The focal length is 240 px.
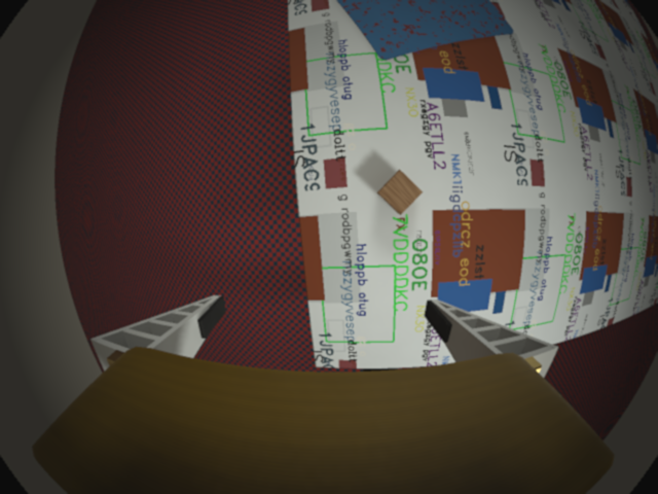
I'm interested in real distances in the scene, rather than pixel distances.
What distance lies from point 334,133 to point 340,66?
4.16 inches

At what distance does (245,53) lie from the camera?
114.5 centimetres

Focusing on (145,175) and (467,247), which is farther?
(145,175)

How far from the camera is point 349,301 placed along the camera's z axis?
34.0 centimetres

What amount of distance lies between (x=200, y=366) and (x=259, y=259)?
1415 mm

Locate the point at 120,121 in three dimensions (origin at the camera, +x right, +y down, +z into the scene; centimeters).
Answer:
(-189.9, -113.9, 141.2)

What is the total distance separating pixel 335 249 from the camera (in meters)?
0.33

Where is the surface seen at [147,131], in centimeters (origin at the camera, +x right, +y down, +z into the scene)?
(-142.9, -91.1, 137.5)

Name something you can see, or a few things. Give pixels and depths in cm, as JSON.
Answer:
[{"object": "cube", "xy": [399, 191], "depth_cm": 26.3}]

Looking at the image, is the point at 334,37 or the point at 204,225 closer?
the point at 334,37

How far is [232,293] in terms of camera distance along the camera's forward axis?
148.3cm

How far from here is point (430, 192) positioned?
29.1cm

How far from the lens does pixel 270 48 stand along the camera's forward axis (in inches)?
44.00

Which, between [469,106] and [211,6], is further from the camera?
[211,6]

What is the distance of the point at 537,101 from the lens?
0.739 ft

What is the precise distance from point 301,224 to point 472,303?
275 millimetres

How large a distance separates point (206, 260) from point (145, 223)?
27.33 inches

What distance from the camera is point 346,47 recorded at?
0.27 m
